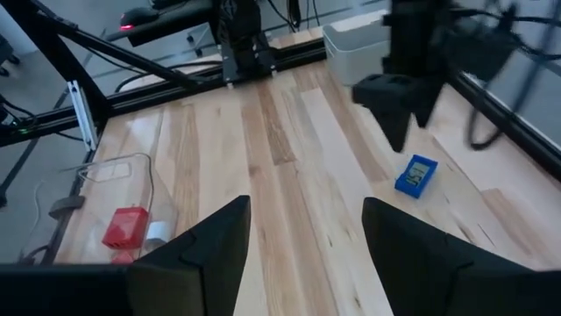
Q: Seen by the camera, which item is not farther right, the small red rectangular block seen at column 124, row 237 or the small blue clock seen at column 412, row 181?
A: the small red rectangular block
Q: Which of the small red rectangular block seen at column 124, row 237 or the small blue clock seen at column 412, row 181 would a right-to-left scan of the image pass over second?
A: the small red rectangular block
